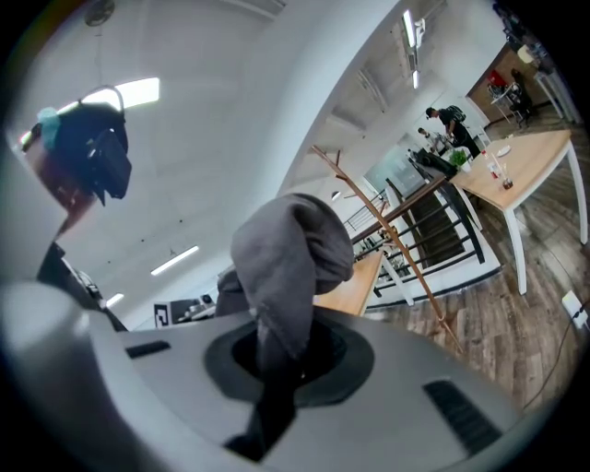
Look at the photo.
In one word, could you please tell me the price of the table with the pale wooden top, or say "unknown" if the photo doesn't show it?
Unknown
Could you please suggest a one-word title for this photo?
Workspace
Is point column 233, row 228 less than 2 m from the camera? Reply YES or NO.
NO
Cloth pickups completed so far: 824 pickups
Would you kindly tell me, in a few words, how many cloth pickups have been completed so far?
824 pickups
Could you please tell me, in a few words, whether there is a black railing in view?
Yes, there is one.
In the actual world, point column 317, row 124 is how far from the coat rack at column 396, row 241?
1.20 m
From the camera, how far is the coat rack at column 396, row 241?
0.83 m
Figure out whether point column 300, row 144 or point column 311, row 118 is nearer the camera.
point column 311, row 118
